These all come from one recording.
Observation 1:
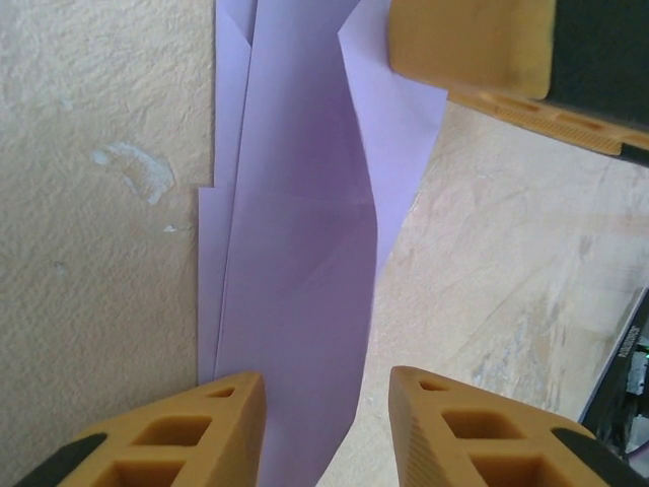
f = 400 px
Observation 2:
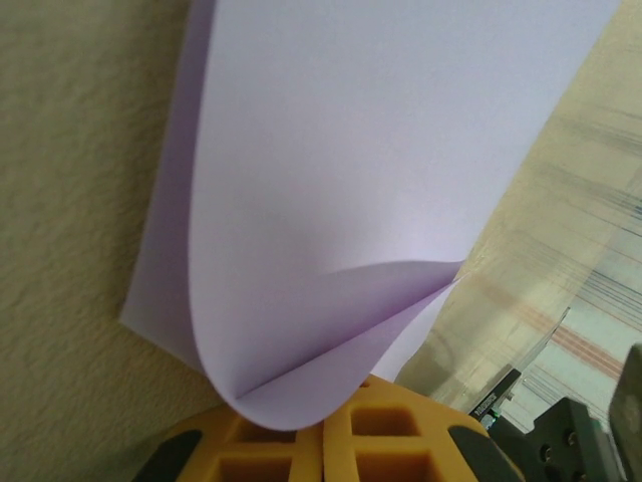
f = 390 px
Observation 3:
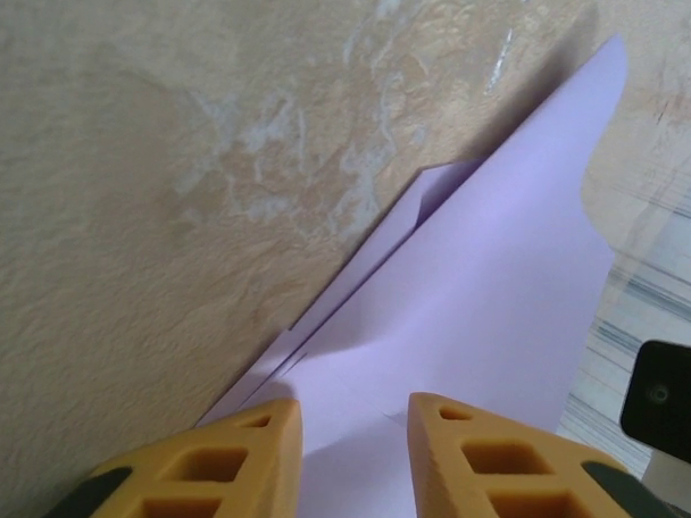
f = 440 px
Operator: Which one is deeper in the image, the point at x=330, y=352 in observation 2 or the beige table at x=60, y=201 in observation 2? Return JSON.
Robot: {"result": "point at x=330, y=352 in observation 2"}
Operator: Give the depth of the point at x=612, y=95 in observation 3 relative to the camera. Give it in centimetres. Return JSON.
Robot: {"result_cm": 11.8}
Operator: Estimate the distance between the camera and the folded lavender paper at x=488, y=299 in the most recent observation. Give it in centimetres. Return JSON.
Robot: {"result_cm": 13.1}
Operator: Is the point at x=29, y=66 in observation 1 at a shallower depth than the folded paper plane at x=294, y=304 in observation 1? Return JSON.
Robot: {"result": true}
